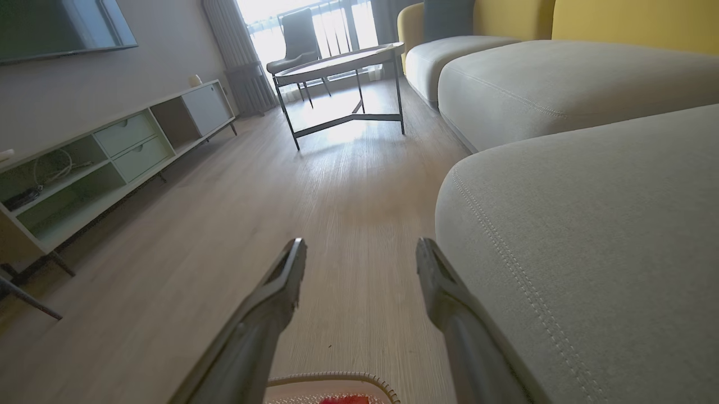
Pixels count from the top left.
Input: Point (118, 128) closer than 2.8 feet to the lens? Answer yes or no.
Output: No
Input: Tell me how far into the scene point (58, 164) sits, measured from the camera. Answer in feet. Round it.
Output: 4
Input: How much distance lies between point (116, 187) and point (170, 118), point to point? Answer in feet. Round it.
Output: 2
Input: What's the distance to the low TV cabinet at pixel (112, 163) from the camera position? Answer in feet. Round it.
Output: 5
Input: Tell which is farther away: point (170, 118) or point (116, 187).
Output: point (170, 118)
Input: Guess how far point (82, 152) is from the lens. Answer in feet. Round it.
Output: 4
